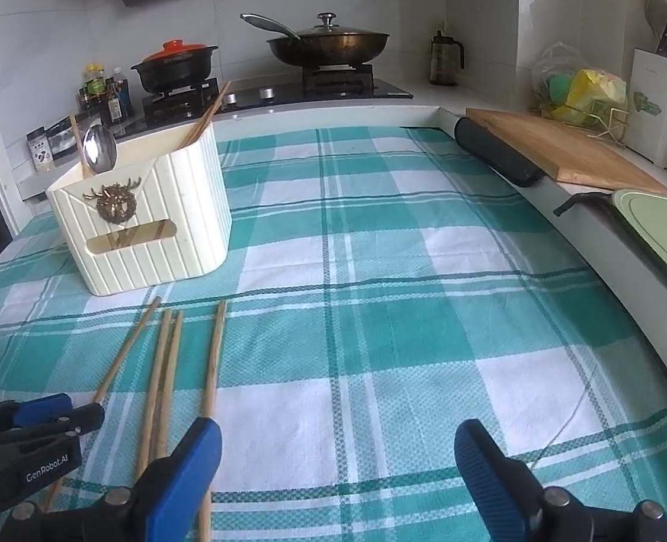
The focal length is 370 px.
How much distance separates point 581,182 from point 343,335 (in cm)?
32.3

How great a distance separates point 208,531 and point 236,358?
0.416ft

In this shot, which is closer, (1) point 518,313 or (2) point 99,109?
(1) point 518,313

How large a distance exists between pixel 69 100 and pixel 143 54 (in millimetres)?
316

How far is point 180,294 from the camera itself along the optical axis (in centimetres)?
31.6

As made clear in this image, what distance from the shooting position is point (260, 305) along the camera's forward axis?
0.971 feet

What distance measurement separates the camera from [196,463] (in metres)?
0.09

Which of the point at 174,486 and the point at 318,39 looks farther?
the point at 318,39

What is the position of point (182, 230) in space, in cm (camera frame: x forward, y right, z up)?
(30.4, -13.3, 3.9)

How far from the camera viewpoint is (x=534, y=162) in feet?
1.26

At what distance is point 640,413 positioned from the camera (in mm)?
177

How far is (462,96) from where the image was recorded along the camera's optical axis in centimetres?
84.1

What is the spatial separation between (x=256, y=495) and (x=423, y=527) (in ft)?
0.30

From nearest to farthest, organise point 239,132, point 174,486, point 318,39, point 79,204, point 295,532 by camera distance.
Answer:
point 174,486 → point 295,532 → point 79,204 → point 239,132 → point 318,39

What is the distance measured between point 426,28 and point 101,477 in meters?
1.41

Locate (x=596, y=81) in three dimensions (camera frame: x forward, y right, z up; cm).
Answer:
(50.9, 51.2, 40.2)

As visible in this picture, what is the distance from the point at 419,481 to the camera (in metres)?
0.17

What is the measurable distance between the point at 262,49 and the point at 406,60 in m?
0.49

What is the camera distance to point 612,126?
0.56 metres

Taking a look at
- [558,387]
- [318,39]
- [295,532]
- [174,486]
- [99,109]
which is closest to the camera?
[174,486]

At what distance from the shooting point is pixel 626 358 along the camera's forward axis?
0.717 feet

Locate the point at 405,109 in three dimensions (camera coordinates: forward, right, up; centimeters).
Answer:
(69.2, 14.5, 33.8)
